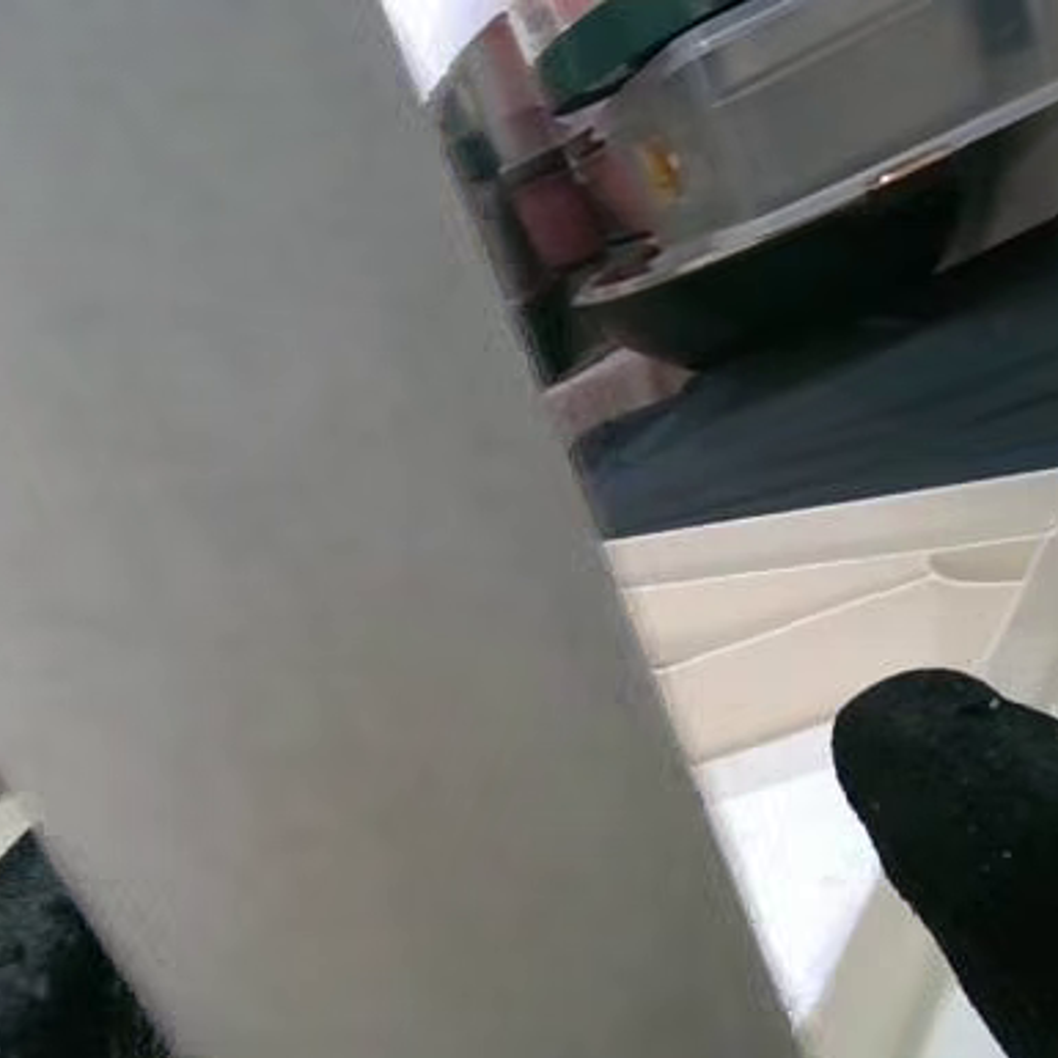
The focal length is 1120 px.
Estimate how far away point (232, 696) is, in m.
0.059
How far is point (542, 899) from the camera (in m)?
0.060
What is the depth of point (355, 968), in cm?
6.2
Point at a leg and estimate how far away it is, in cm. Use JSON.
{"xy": [284, 636], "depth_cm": 5.9}
